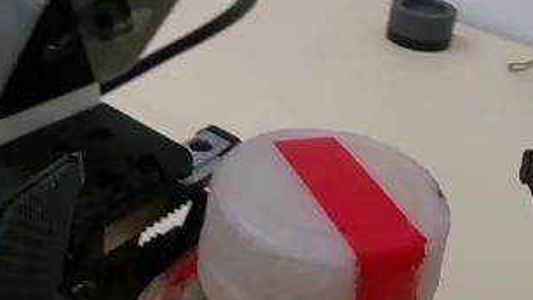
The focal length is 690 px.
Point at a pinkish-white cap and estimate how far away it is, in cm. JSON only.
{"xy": [324, 238], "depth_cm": 9.6}
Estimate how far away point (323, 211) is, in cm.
10.0
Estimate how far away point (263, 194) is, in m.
0.10
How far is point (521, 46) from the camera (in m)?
0.69
